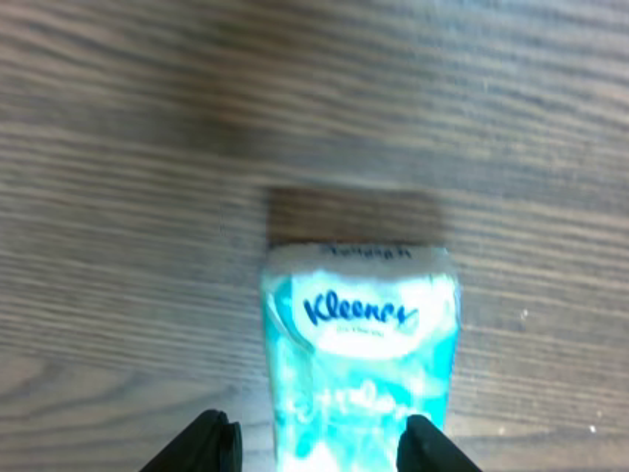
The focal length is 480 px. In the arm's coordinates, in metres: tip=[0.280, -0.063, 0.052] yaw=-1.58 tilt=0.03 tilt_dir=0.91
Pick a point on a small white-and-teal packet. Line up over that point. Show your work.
Small white-and-teal packet: pixel (361, 300)
Where the gripper would land: (314, 340)
Error right in the image ≈ 0.012 m
Error up in the image ≈ 0.012 m
Image right, in the arm's axes = (cos(yaw), sin(yaw)) = (cos(-1.58), sin(-1.58)) = (-0.009, -1.000)
Image up, in the arm's axes = (-sin(yaw), cos(yaw)) = (1.000, -0.009)
Move = error right × image right + error up × image up = 0.012 × (-0.009, -1.000) + 0.012 × (1.000, -0.009) = (0.012, -0.012) m
Target = tip + move = (0.280, -0.063) + (0.012, -0.012) = (0.292, -0.075) m
Distance to move = √(0.012² + (-0.012)²) = 0.017 m
Lined up before the move (within 0.02 m)? 0.017 < 0.02, so yes
